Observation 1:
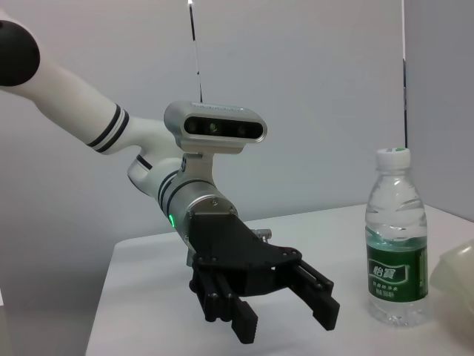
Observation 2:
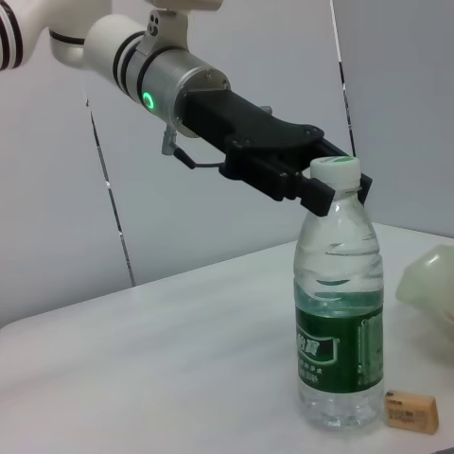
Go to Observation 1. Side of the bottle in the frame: right.
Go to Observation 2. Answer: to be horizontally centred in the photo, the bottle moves left.
